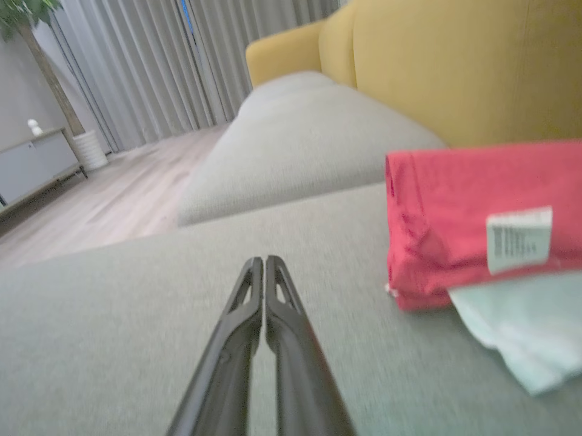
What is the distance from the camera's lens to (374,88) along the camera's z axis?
112.5 centimetres

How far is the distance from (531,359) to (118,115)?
414.7 cm

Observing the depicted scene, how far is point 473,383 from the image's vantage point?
0.15 metres

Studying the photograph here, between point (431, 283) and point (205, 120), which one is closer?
point (431, 283)

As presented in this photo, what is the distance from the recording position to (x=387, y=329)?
186mm

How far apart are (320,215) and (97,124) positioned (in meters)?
4.09

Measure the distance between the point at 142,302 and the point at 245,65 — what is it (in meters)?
3.49

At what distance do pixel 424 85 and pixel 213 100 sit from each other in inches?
123.52

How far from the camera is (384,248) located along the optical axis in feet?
0.84

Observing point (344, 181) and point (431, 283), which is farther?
point (344, 181)

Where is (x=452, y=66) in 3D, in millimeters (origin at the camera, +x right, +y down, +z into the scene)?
(289, -272, 582)

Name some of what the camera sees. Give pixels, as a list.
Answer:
- garment [510,211]

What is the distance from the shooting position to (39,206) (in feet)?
7.36

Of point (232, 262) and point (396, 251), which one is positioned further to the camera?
point (232, 262)

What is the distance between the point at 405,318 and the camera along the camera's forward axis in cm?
19.1

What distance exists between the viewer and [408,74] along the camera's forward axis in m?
0.79

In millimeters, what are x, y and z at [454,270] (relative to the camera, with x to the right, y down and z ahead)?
(93, 31, 178)

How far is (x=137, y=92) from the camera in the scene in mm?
3346
